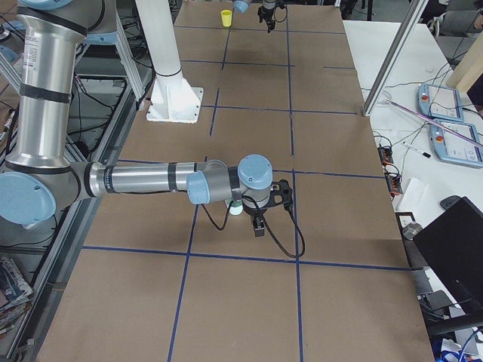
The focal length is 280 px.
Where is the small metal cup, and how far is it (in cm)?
(410, 230), 108.8 cm
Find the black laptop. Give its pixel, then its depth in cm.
(450, 248), 84.1 cm
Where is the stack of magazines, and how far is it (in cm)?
(16, 293), 151.9 cm
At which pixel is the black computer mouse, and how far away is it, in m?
(447, 202), 1.216 m
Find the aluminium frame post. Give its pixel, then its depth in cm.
(392, 64), 118.3 cm
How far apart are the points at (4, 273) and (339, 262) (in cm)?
180.4
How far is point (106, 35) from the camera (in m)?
0.660
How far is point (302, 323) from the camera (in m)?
0.894
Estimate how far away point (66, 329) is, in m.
0.887
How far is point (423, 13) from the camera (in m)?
1.006
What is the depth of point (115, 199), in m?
1.152
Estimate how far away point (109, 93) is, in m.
2.663
